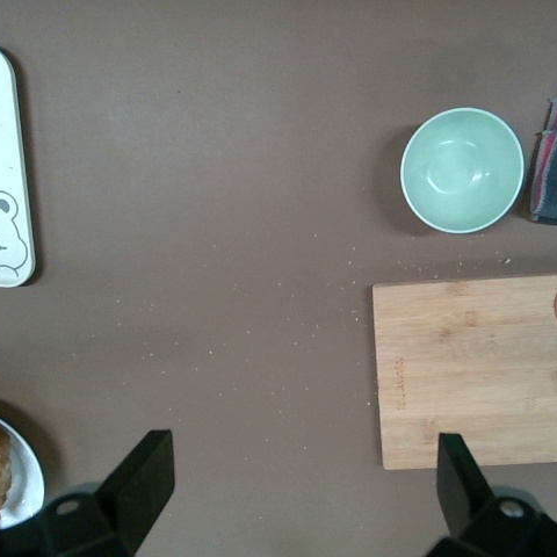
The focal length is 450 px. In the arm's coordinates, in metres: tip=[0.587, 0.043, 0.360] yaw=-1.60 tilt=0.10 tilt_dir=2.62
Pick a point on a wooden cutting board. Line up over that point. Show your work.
Wooden cutting board: pixel (474, 354)
Going straight down, the gripper lands at: (341, 269)
Error right in the image: about 0.152 m
Error up in the image: about -0.099 m
Image right, in the arm's axes = (cos(yaw), sin(yaw)) = (cos(-1.60), sin(-1.60)) = (-0.029, -1.000)
Image up, in the arm's axes = (-sin(yaw), cos(yaw)) = (1.000, -0.029)
Move = error right * image right + error up * image up = 0.152 * (-0.029, -1.000) + (-0.099) * (1.000, -0.029) = (-0.103, -0.149) m
Goal = tip + move = (0.587, 0.043) + (-0.103, -0.149) = (0.484, -0.106) m
Length of the move = sqrt((-0.103)^2 + (-0.149)^2) = 0.181 m
Already lined up (within 0.02 m)? 0.181 >= 0.02, so no
